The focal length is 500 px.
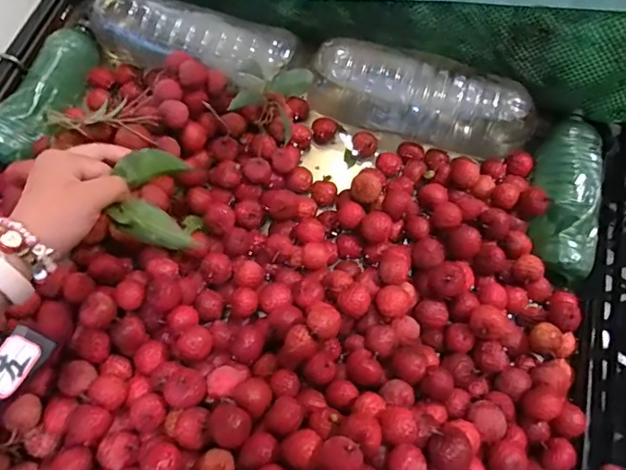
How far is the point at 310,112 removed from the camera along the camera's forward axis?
65.7 cm

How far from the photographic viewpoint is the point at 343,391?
1.548 ft

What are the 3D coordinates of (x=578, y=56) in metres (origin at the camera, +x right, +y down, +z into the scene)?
(0.308, -0.207, 0.587)

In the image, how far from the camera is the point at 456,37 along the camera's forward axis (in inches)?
24.04

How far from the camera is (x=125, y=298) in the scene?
0.504m

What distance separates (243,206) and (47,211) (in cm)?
24.8

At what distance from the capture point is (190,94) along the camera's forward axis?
0.589 metres

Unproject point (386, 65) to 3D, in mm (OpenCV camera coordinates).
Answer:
(89, -206, 612)

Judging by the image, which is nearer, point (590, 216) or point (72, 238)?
point (72, 238)

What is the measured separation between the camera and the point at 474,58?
62.6 cm

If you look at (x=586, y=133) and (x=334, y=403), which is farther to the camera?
(x=586, y=133)

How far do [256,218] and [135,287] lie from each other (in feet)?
0.501

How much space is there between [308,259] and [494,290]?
0.201 m

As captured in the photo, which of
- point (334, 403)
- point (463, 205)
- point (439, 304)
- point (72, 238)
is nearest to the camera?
point (72, 238)

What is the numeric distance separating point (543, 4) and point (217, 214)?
426 mm

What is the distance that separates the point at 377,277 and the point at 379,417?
15.2 centimetres

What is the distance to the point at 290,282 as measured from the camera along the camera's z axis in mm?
544

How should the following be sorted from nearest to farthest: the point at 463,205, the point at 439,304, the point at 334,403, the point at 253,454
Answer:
the point at 253,454 < the point at 334,403 < the point at 439,304 < the point at 463,205

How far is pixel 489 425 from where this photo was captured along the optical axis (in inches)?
17.93

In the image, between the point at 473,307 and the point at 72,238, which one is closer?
the point at 72,238

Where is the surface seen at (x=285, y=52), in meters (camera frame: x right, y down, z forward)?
(-0.033, -0.223, 0.617)

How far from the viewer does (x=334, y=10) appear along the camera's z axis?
24.37 inches

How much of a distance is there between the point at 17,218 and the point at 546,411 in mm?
481
